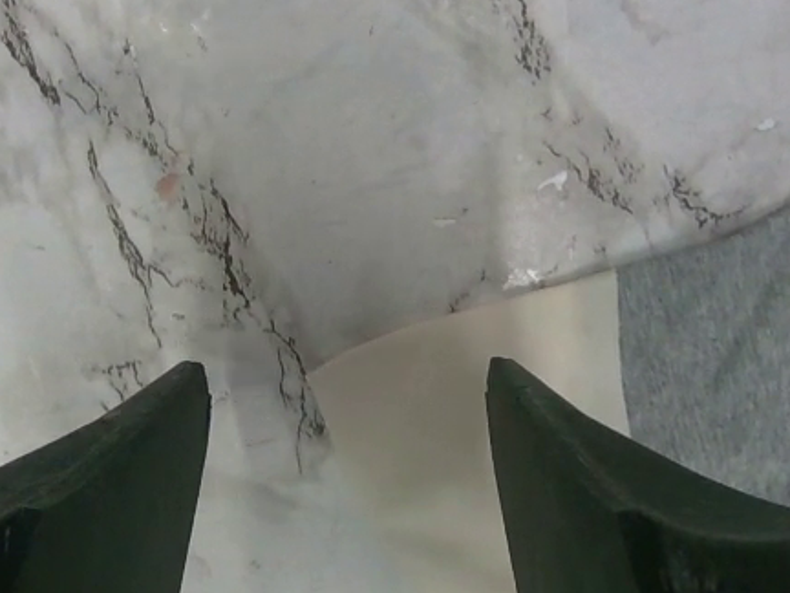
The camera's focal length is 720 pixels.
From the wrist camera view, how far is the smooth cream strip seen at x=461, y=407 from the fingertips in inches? The smooth cream strip seen at x=461, y=407 is 1.5 inches away.
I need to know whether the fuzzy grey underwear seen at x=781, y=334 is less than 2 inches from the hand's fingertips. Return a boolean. False
